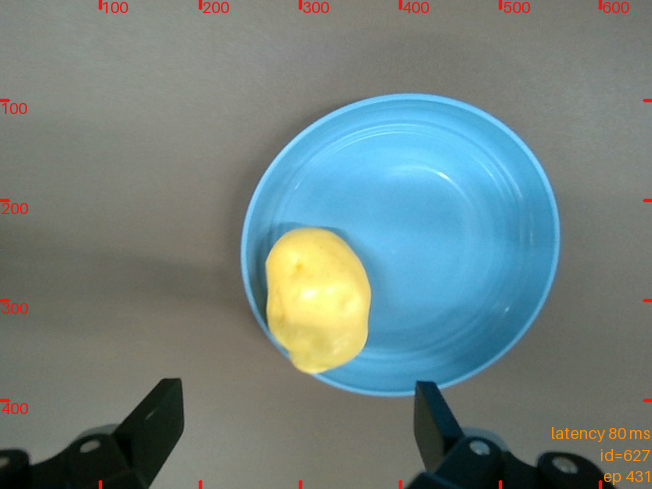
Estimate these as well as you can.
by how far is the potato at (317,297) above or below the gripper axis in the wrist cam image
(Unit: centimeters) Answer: up by 2.3
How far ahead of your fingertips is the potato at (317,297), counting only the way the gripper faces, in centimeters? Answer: 6.4
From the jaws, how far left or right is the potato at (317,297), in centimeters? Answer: right by 0.5
